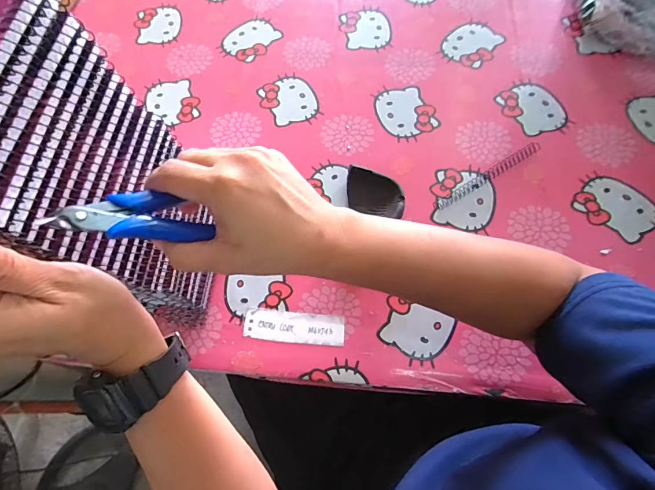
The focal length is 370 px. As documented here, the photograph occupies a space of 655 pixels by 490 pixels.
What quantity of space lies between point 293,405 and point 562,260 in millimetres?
322

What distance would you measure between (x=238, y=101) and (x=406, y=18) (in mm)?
278

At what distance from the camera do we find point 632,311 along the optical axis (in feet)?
0.78

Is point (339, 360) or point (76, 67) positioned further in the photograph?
point (339, 360)

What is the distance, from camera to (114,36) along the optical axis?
0.57 m

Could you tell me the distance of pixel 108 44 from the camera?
56.2 centimetres

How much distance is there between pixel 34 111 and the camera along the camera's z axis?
19.7 centimetres

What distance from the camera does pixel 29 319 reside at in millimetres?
188

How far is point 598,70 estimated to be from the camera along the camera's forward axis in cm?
50.5

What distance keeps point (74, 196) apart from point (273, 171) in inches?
4.97

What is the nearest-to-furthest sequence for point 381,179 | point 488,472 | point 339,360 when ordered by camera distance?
point 488,472, point 339,360, point 381,179

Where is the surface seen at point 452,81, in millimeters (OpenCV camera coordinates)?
(170, -222, 509)

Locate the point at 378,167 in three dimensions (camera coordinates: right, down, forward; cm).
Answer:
(6.4, -9.8, 47.0)

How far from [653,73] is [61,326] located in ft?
2.30

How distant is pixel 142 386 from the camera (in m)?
0.23

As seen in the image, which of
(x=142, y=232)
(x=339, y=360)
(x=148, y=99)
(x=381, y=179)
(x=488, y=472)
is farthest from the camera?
(x=148, y=99)

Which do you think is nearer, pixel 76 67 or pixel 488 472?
pixel 76 67

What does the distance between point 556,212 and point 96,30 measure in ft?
2.30

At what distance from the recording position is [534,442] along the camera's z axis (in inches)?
10.17

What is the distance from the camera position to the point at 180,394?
9.92 inches

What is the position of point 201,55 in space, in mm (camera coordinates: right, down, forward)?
(-185, -278, 549)

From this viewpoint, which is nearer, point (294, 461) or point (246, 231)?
point (246, 231)

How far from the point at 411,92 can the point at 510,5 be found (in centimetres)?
22.0
